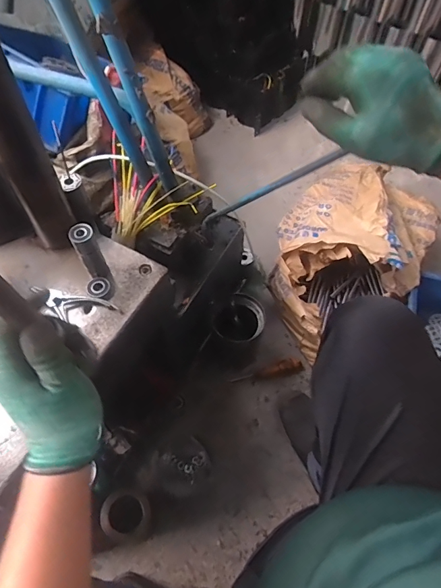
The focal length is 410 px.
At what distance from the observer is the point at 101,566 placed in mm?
796

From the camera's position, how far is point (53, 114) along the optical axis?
2.568 ft

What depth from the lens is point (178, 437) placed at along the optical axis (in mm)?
916

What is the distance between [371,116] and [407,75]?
0.041 m

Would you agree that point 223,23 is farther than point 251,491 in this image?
Yes

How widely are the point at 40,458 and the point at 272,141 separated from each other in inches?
52.23

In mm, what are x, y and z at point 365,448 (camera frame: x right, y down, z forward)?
(181, 194, 516)

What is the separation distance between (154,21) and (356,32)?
65.3 centimetres

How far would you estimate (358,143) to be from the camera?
1.243 ft

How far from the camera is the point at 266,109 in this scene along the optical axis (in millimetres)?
1419

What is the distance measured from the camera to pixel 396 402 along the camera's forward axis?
19.82 inches

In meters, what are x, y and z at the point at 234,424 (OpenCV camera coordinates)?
(0.032, 0.299, 0.943)

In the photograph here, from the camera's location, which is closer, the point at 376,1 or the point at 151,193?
the point at 151,193

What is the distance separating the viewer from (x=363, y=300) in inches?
22.31

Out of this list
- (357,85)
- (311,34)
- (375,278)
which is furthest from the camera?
(311,34)

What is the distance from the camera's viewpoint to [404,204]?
1.079m

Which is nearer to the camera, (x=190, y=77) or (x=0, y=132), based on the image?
(x=0, y=132)

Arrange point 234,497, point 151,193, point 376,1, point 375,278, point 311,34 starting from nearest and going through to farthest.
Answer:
point 151,193
point 234,497
point 375,278
point 376,1
point 311,34

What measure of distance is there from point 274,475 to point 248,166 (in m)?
0.856

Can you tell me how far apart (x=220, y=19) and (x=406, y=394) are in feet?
4.066

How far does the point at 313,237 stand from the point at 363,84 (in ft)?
2.071

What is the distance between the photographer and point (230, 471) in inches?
35.15

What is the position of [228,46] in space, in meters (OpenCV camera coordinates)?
(0.024, -0.781, 1.297)
